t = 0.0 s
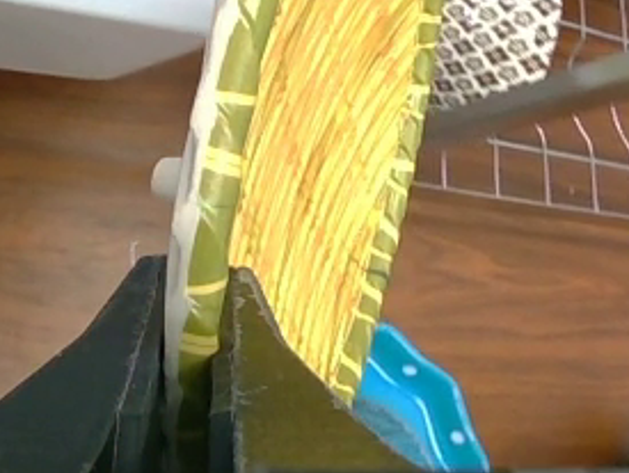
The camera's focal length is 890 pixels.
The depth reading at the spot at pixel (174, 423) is 0.11 m.
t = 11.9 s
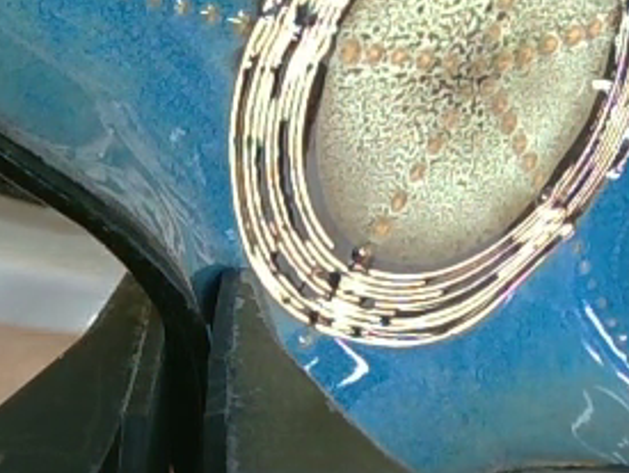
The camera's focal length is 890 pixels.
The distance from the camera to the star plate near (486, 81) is 0.17 m.
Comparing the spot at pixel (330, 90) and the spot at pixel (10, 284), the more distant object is the spot at pixel (10, 284).
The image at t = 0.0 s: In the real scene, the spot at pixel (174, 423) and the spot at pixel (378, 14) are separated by 0.12 m, point to point.
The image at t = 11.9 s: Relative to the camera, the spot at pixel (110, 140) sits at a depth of 0.13 m.
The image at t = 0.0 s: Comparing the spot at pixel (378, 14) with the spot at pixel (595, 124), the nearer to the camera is the spot at pixel (378, 14).
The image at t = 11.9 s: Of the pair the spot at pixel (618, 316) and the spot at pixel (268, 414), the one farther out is the spot at pixel (618, 316).
